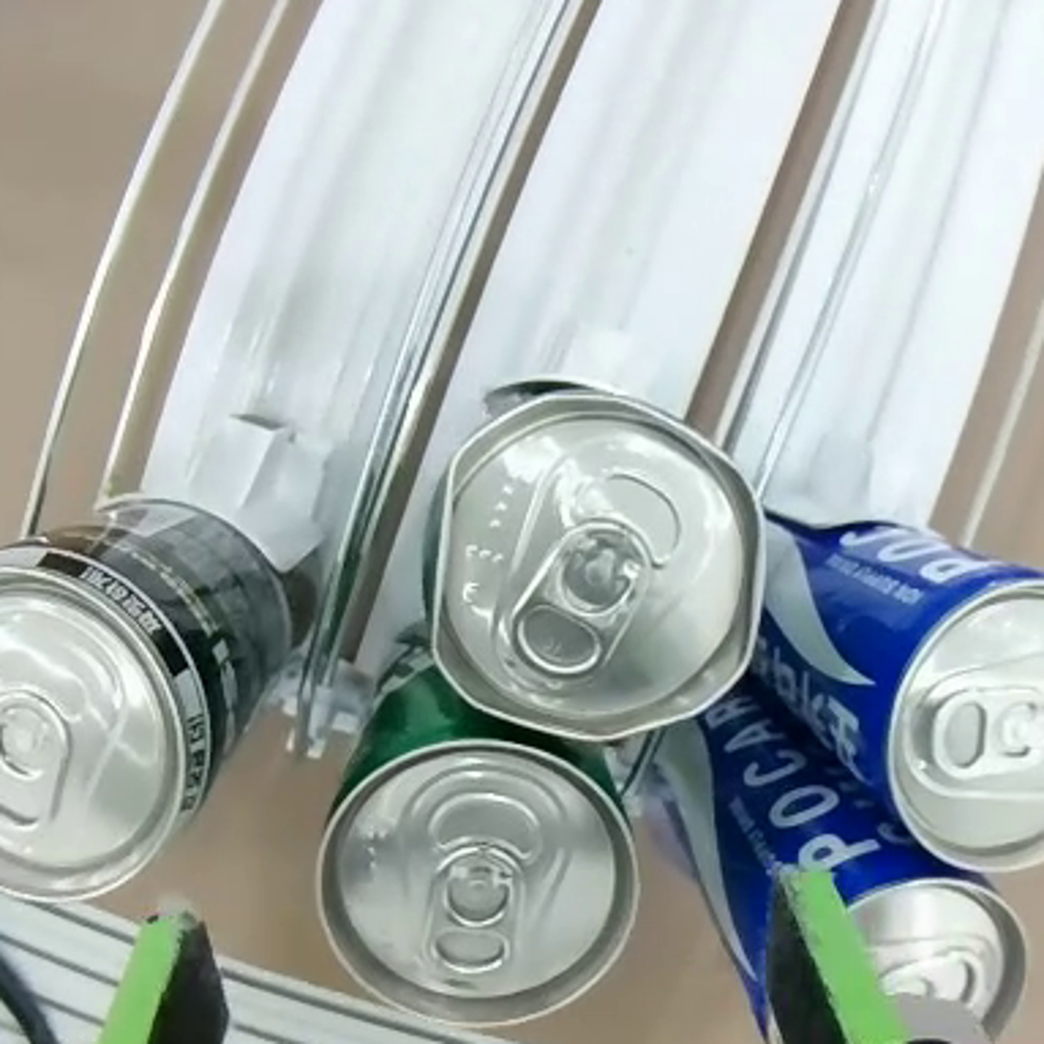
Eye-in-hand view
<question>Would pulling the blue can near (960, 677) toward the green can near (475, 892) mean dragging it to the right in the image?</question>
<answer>no</answer>
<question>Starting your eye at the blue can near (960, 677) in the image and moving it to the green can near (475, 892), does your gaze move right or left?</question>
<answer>left</answer>
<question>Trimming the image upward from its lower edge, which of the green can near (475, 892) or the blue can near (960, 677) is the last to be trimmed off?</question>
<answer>the blue can</answer>
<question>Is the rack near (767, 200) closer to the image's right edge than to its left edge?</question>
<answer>yes</answer>
